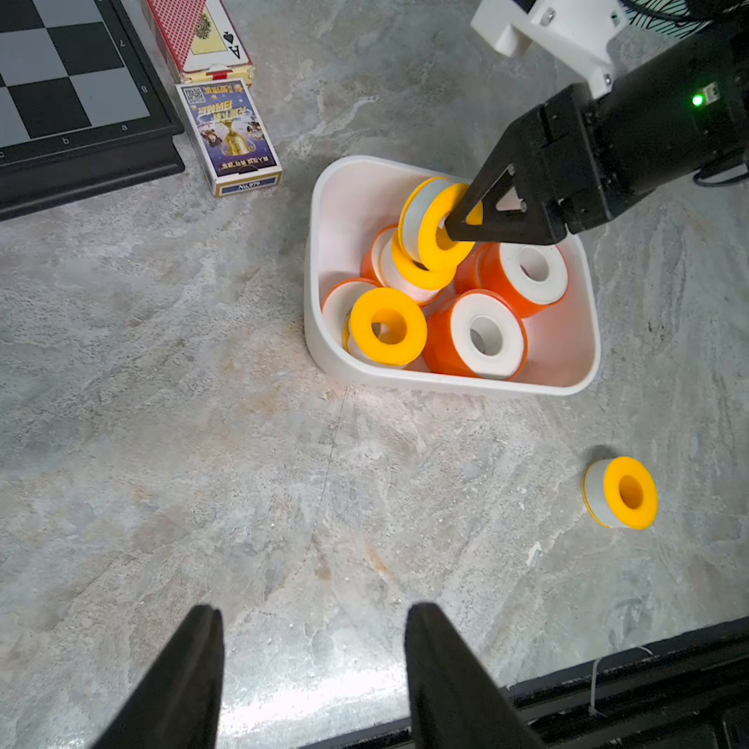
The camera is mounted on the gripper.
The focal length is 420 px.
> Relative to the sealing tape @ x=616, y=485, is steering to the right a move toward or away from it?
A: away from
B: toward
B
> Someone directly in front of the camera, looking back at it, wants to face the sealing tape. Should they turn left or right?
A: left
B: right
A
